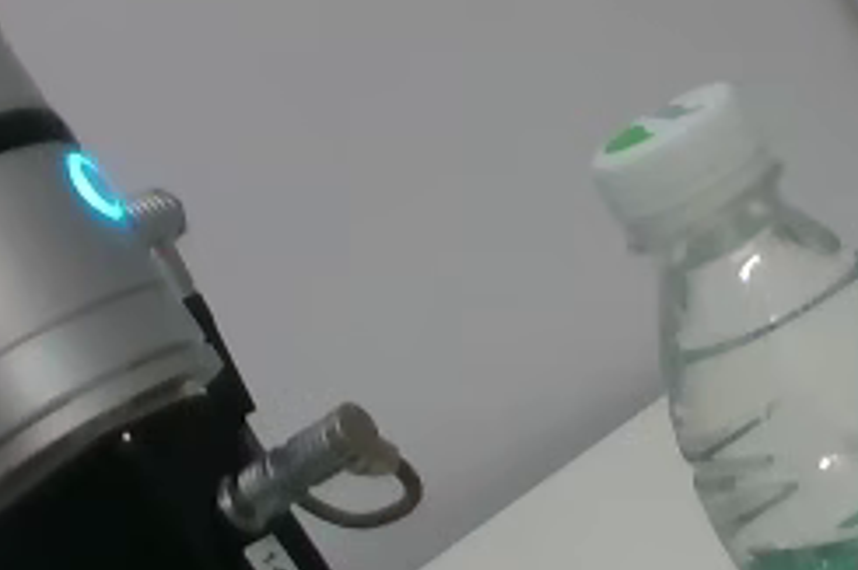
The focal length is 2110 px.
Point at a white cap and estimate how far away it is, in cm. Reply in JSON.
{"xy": [691, 155], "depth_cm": 39.2}
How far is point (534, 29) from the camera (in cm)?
83.3
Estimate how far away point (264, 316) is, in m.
0.819
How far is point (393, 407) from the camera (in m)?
0.846
